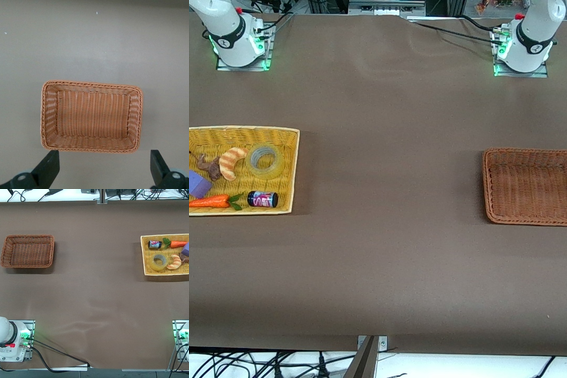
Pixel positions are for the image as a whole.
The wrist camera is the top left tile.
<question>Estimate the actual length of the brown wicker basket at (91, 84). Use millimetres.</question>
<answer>343 mm</answer>
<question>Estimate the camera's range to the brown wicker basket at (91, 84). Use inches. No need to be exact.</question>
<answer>21 in</answer>
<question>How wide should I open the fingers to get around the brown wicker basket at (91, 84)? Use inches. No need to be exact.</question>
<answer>9 in</answer>
